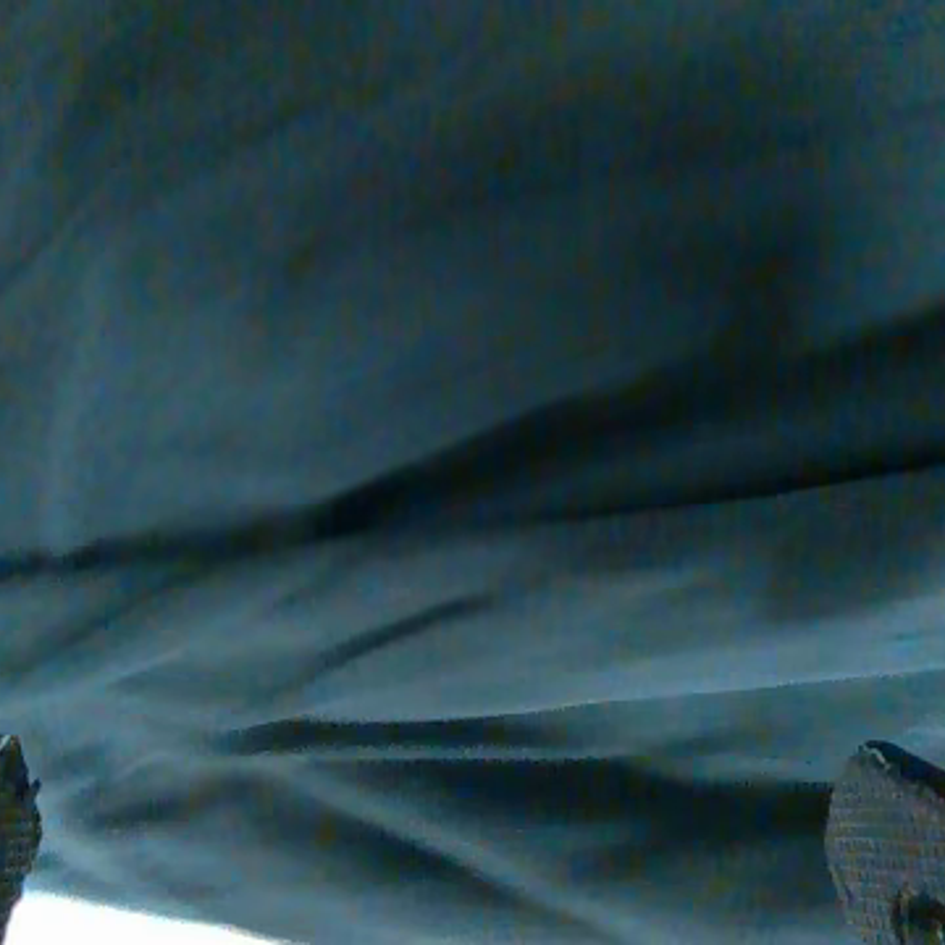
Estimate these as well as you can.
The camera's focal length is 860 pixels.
How far apart sideways are the gripper tips and the cloth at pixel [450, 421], and in what direction? Report lengths in millimeters. Roughly is fine. Tell me briefly.
I'd say 3 millimeters right.
If the gripper moves 50 millimeters in the direction it points, is it still short of the cloth, or not? True or false?
true
